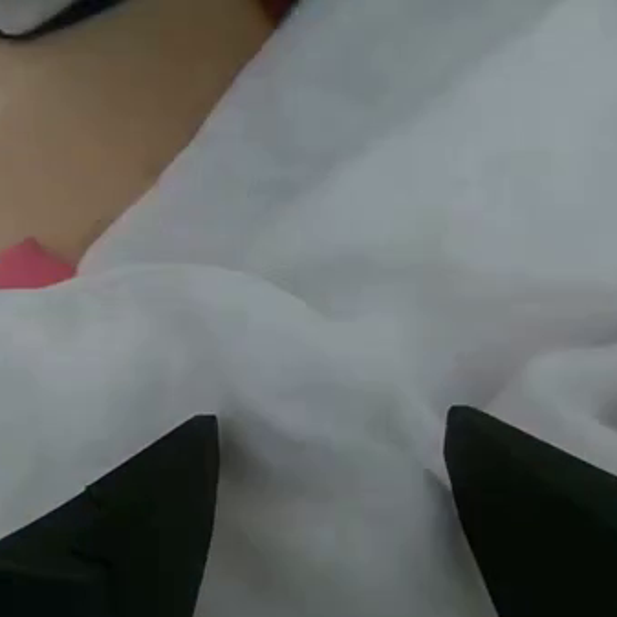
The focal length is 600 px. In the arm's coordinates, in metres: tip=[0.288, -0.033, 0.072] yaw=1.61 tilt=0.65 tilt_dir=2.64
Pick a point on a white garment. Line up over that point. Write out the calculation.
White garment: pixel (330, 495)
Spot straight below the gripper: (309, 440)
Offset right in the image ≈ 0.005 m
Offset up in the image ≈ -0.011 m
Image right, in the arm's axes = (cos(yaw), sin(yaw)) = (cos(1.61), sin(1.61)) = (-0.039, 0.999)
Image up, in the arm's axes = (-sin(yaw), cos(yaw)) = (-0.999, -0.039)
Move = offset right × image right + offset up × image up = 0.005 × (-0.039, 0.999) + (-0.011) × (-0.999, -0.039) = (0.011, 0.005) m
Target = tip + move = (0.288, -0.033) + (0.011, 0.005) = (0.299, -0.028) m
Length of the move = √(0.011² + 0.005²) = 0.012 m
Lined up before moving (within 0.02 m)? 0.012 < 0.02, so yes
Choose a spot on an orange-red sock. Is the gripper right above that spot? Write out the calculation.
Orange-red sock: pixel (21, 271)
Spot straight below the gripper: (309, 440)
Offset right in the image ≈ -0.061 m
Offset up in the image ≈ 0.049 m
Image right, in the arm's axes = (cos(yaw), sin(yaw)) = (cos(1.61), sin(1.61)) = (-0.039, 0.999)
Image up, in the arm's axes = (-sin(yaw), cos(yaw)) = (-0.999, -0.039)
Move = offset right × image right + offset up × image up = -0.061 × (-0.039, 0.999) + 0.049 × (-0.999, -0.039) = (-0.047, -0.063) m
Target = tip + move = (0.288, -0.033) + (-0.047, -0.063) = (0.241, -0.096) m
Length of the move = √((-0.047)² + (-0.063)²) = 0.079 m
Lined up (within 0.02 m)? 0.079 ≥ 0.02, so no
